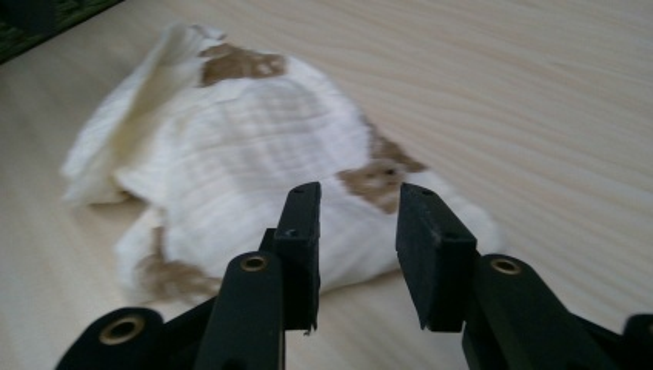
Work out how far the surface at column 401, row 352 is from the camera's viewpoint.
5.5 inches, roughly.
What's the camera depth reading for the surface at column 310, row 346?
Around 5.7 inches.
distance camera the cloth at column 248, row 154
Around 7.0 inches.
So how far away from us is the surface at column 31, row 100 in this picture?
10.5 inches, roughly.
Find the depth of the surface at column 113, row 236.
About 7.3 inches from the camera.
How far is the surface at column 515, row 252 from me, looking through this camera?
About 6.1 inches from the camera.
Need the closer of the surface at column 328, row 22 and the surface at column 85, row 210 to the camera.
the surface at column 85, row 210
What is the direct line distance between the surface at column 31, row 100 and the cloth at column 248, row 154?
8.7 inches or so.
